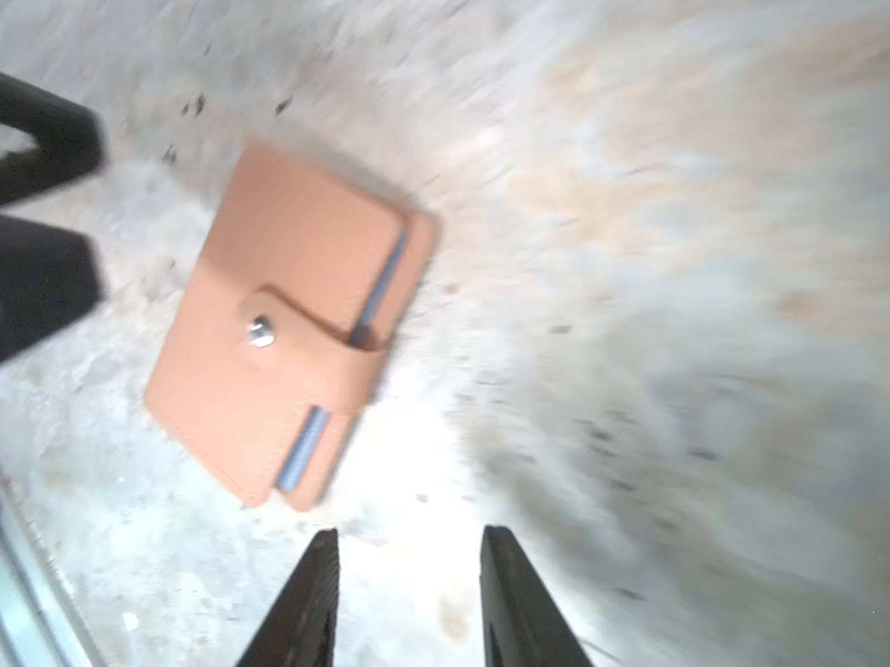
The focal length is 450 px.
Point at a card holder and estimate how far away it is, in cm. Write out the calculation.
Position in the image: (256, 361)
Endpoints: (220, 481), (344, 183)
Size in the image = √((344 − 220)² + (481 − 183)²) = 323 px
Real size ≈ 11.0 cm
Depth = focal length × real size / size in the image = 450 × 11.0 / 323 = 15.3 cm
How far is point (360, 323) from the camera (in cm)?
14.6
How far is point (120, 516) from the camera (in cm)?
20.5
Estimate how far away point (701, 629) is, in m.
0.111
